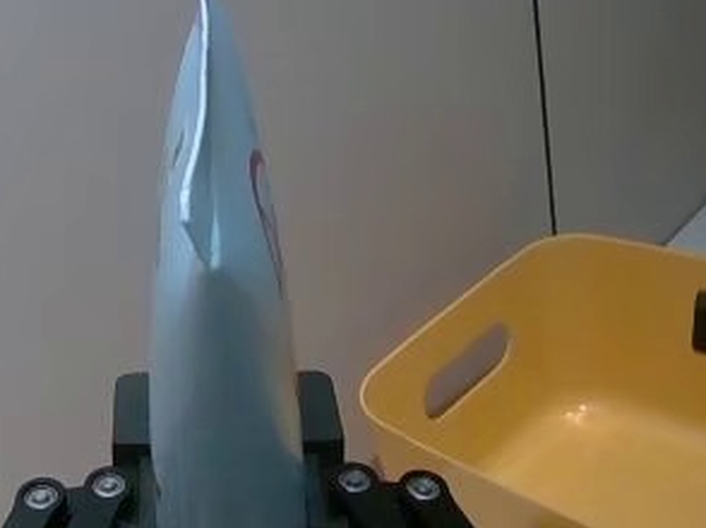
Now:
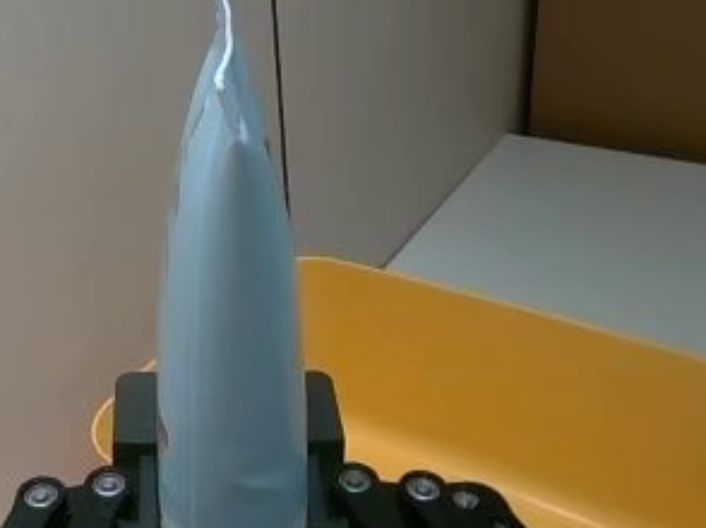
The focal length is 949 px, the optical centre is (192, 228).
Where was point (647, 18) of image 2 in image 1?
out of view
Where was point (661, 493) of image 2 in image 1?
out of view
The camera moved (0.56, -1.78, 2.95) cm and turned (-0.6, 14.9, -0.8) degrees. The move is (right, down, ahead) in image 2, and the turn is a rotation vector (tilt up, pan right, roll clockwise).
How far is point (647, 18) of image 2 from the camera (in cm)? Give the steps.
Same point in image 1: out of view, so can't triangulate
Depth by eye ≈ 86.0 cm
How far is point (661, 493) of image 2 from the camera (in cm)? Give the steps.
Same point in image 1: out of view, so can't triangulate
Depth by eye ≈ 49.0 cm
